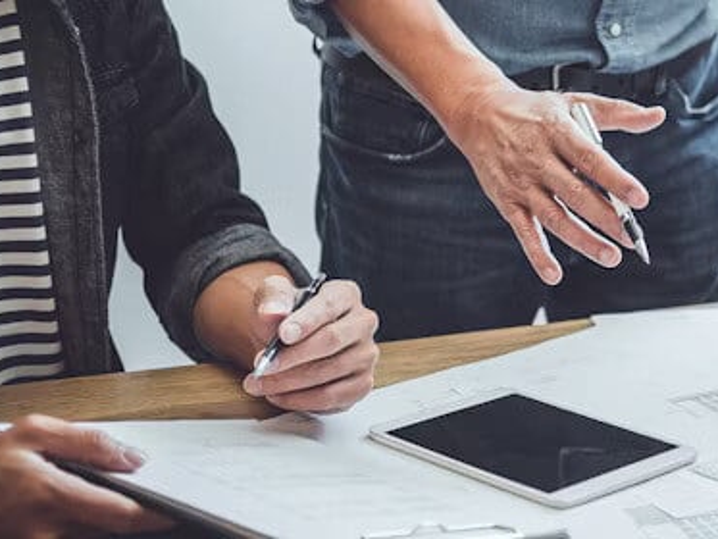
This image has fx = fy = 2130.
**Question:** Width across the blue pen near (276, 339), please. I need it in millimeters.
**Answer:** 9 millimeters.

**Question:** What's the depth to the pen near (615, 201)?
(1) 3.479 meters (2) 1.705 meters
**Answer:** 2

